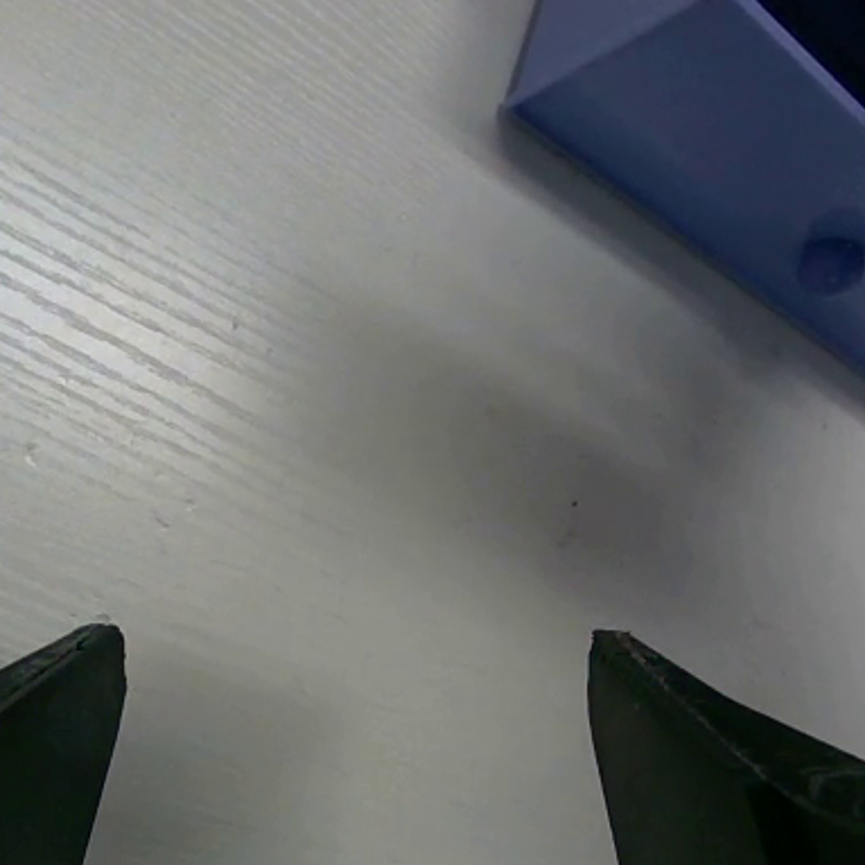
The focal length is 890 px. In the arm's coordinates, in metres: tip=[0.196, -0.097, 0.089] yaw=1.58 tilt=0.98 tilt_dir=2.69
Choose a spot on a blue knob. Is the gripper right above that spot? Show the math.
Blue knob: pixel (834, 260)
Where the gripper would land: (184, 607)
Gap right in the image ≈ 0.189 m
Gap up in the image ≈ 0.100 m
Image right, in the arm's axes = (cos(yaw), sin(yaw)) = (cos(1.58), sin(1.58)) = (-0.009, 1.000)
Image up, in the arm's axes = (-sin(yaw), cos(yaw)) = (-1.000, -0.009)
Move = gap right × image right + gap up × image up = 0.189 × (-0.009, 1.000) + 0.100 × (-1.000, -0.009) = (-0.102, 0.188) m
Target = tip + move = (0.196, -0.097) + (-0.102, 0.188) = (0.094, 0.091) m
Distance to move = √((-0.102)² + 0.188²) = 0.214 m
Lined up (within 0.02 m)? 0.214 ≥ 0.02, so no
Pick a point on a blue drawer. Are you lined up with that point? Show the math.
Blue drawer: pixel (694, 102)
Where the gripper would land: (184, 607)
Gap right in the image ≈ 0.117 m
Gap up in the image ≈ 0.129 m
Image right, in the arm's axes = (cos(yaw), sin(yaw)) = (cos(1.58), sin(1.58)) = (-0.009, 1.000)
Image up, in the arm's axes = (-sin(yaw), cos(yaw)) = (-1.000, -0.009)
Move = gap right × image right + gap up × image up = 0.117 × (-0.009, 1.000) + 0.129 × (-1.000, -0.009) = (-0.130, 0.116) m
Target = tip + move = (0.196, -0.097) + (-0.130, 0.116) = (0.066, 0.019) m
Distance to move = √((-0.130)² + 0.116²) = 0.174 m
Lined up (within 0.02 m)? 0.174 ≥ 0.02, so no
